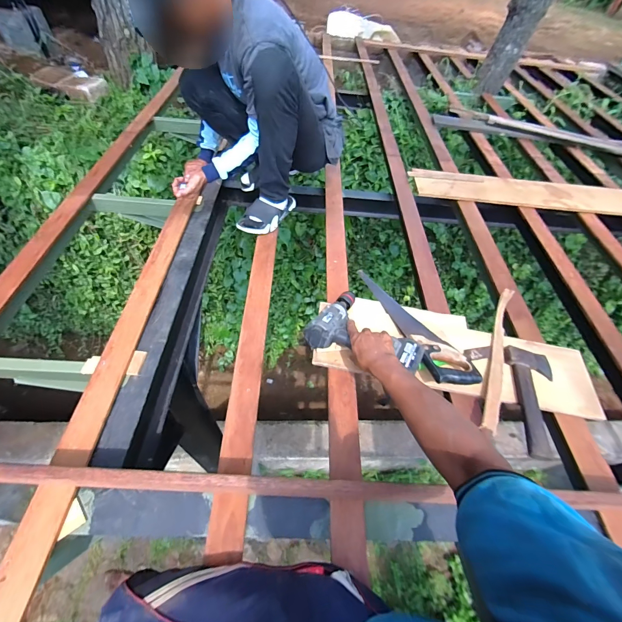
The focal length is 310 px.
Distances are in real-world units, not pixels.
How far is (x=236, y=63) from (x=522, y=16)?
1.87 metres

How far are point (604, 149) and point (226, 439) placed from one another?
2235 mm

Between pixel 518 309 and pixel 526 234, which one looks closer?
pixel 518 309

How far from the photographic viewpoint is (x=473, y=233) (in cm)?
110.7

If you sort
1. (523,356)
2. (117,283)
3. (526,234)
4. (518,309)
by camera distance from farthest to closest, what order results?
(117,283)
(526,234)
(518,309)
(523,356)

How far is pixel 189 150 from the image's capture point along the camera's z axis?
1.95 meters

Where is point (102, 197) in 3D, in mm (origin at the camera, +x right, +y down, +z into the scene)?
(-767, -420, 1130)

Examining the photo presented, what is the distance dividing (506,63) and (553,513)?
2478 mm

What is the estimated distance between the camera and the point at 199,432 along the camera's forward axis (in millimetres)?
1156

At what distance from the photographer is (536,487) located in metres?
0.31

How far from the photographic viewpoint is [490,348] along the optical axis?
79.0 cm

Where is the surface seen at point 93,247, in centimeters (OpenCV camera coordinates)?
(-149.6, -43.5, 211.4)

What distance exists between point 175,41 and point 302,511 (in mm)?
1170

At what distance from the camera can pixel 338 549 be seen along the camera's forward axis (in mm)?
544

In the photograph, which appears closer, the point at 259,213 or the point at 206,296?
the point at 259,213

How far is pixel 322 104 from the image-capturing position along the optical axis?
959 millimetres

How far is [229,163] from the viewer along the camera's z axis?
0.95 m

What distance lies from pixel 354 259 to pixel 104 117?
1.91 metres

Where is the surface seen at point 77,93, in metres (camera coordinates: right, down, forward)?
(-1.559, -1.453, 2.050)

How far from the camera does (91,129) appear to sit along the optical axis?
192.2cm

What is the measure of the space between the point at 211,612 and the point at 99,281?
258.3 cm

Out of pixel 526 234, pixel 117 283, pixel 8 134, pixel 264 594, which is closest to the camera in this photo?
pixel 264 594
